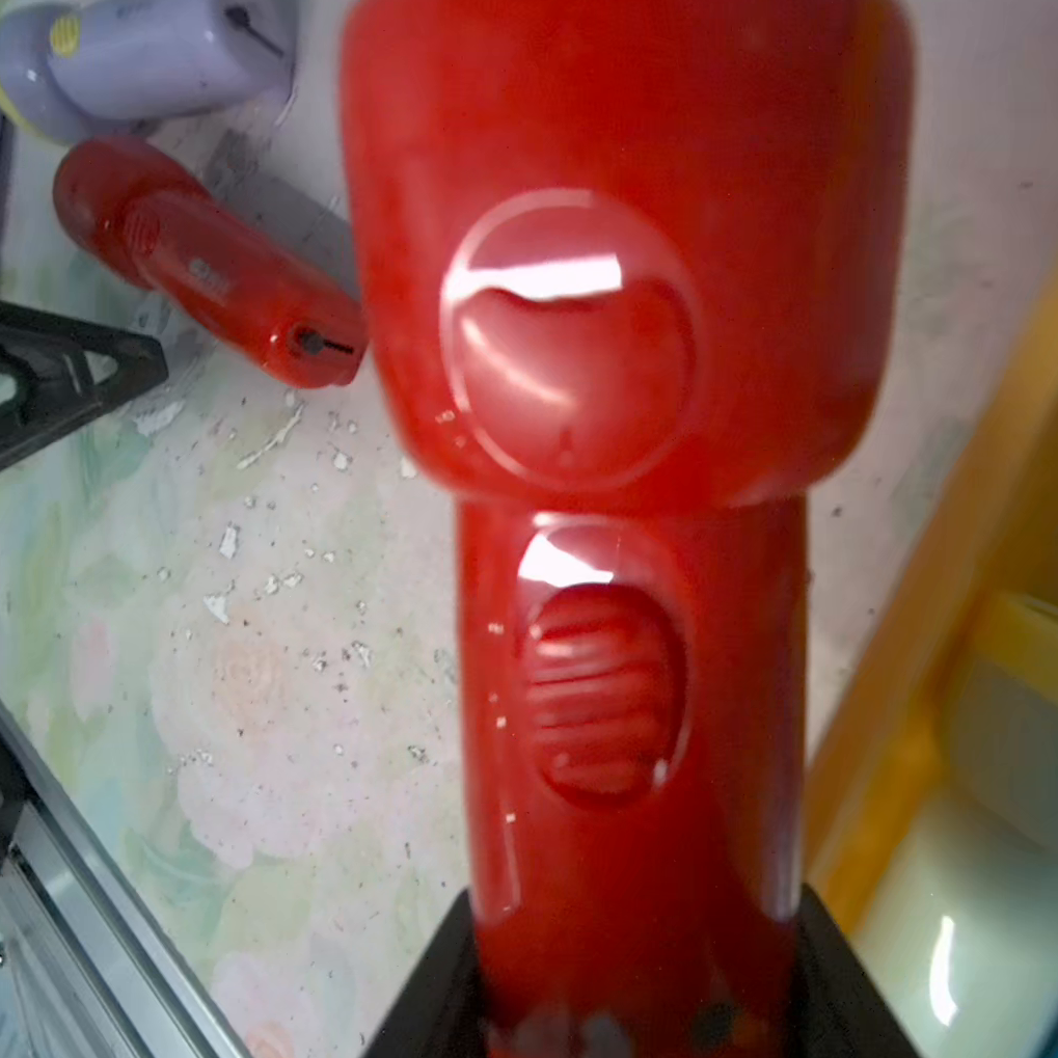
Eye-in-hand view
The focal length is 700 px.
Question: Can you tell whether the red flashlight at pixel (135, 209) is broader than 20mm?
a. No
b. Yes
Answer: b

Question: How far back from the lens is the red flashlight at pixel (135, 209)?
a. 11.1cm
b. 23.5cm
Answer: b

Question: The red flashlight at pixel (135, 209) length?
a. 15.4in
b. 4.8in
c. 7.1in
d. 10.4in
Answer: b

